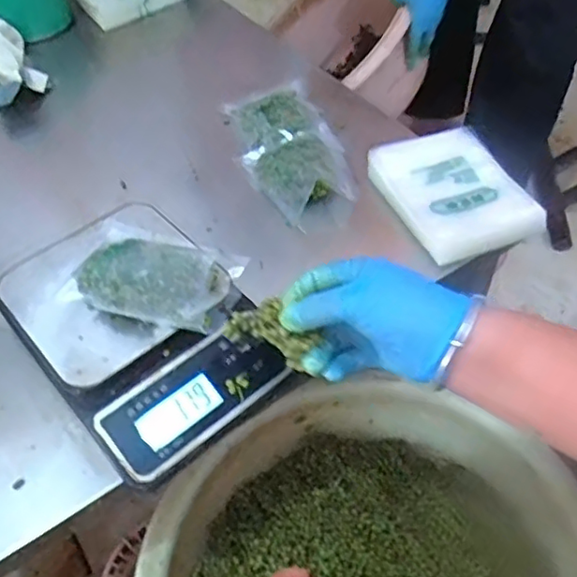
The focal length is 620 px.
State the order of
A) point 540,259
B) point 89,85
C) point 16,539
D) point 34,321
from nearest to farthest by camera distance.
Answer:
point 16,539 < point 34,321 < point 89,85 < point 540,259

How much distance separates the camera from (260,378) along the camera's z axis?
463 mm

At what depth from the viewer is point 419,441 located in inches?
24.89

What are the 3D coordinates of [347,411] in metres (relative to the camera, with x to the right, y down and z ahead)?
(0.061, 0.125, 0.627)

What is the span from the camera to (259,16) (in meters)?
1.770

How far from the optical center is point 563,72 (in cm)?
104.2

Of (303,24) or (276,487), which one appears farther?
(303,24)

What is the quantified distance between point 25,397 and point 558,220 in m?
1.022

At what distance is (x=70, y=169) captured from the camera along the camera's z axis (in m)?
0.670

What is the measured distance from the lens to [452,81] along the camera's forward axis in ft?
3.938

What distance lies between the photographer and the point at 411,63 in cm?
95.9

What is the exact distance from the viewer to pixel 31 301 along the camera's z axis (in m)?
0.470

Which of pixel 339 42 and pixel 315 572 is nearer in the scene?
pixel 315 572

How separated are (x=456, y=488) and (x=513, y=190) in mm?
294

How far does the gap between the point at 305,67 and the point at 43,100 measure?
32.2cm

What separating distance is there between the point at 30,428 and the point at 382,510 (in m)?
0.328

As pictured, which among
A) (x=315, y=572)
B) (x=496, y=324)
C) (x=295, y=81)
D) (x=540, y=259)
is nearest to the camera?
(x=496, y=324)

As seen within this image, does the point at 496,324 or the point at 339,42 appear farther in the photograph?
the point at 339,42

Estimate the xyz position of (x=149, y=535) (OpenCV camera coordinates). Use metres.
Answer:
(-0.118, 0.209, 0.522)

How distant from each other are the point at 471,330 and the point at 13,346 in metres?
0.362

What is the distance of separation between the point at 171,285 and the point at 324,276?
124 mm

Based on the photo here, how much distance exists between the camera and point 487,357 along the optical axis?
35.1 centimetres

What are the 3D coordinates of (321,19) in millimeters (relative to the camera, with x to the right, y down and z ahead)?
(62, -500, 1143)
